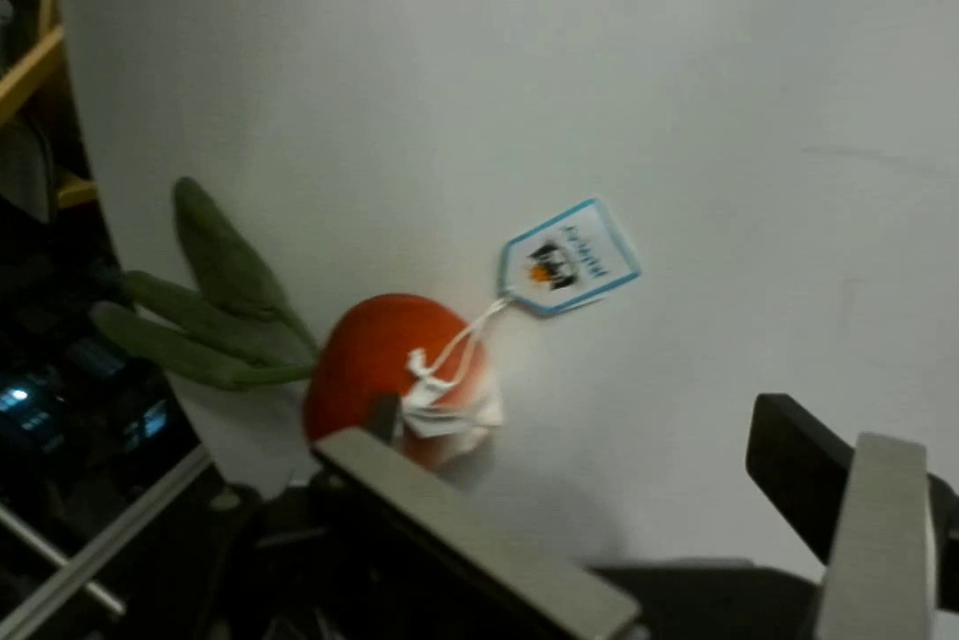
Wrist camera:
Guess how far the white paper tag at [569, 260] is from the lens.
24.2 cm

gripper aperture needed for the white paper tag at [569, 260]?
3.5 cm

